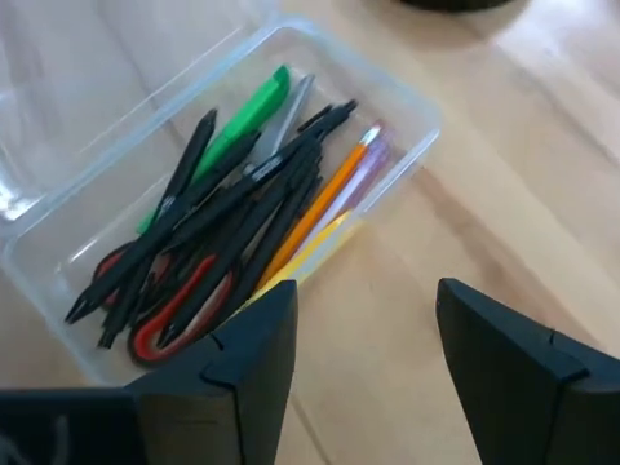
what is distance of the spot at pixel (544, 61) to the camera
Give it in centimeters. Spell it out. twenty-seven centimetres
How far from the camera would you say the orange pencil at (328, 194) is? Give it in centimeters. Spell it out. twenty-four centimetres
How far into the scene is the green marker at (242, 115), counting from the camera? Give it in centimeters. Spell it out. twenty-six centimetres
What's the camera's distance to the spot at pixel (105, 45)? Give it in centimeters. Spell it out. thirty-one centimetres
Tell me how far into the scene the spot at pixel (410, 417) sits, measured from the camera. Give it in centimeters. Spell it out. twenty centimetres
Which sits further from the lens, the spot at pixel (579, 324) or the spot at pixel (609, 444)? the spot at pixel (579, 324)
